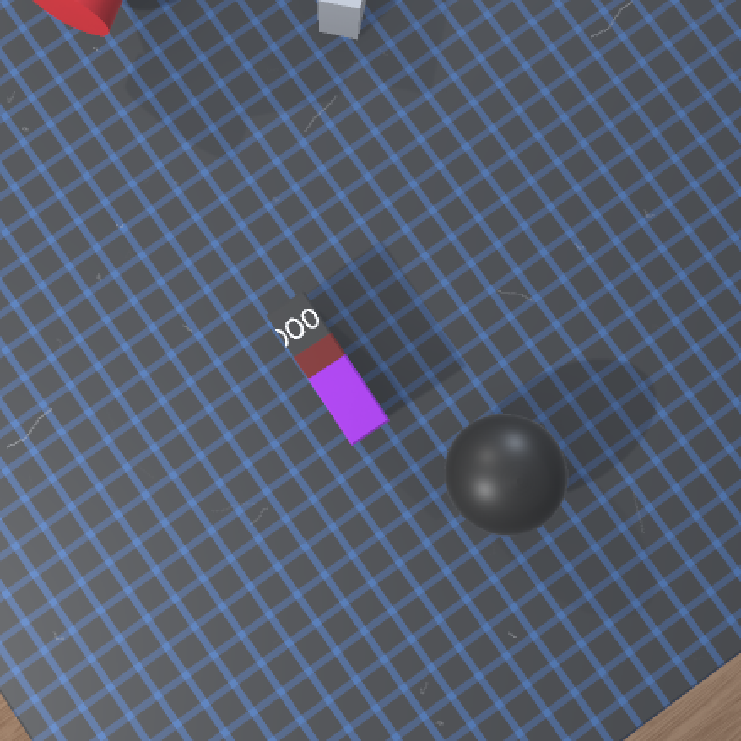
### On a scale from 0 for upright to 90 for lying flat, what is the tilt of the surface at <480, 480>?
55 deg

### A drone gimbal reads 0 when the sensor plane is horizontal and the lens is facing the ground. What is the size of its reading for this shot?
3 deg

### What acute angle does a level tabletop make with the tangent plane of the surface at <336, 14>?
90 deg

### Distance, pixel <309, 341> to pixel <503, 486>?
82 millimeters

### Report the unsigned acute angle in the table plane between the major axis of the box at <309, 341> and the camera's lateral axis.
56 deg

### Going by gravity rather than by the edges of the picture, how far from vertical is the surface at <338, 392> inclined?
90 deg

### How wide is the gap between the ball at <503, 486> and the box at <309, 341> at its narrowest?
24 millimeters

